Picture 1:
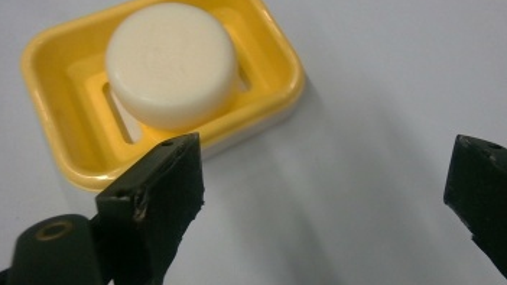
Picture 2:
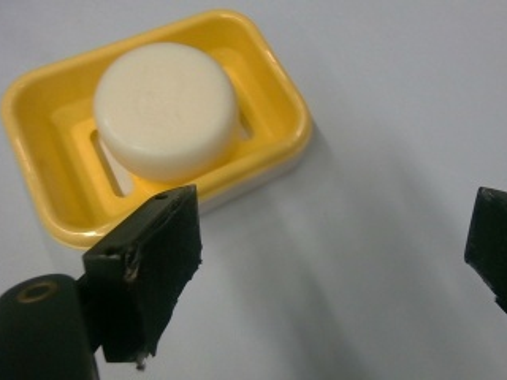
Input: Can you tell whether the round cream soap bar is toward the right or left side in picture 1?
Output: left
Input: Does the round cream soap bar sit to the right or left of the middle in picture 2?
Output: left
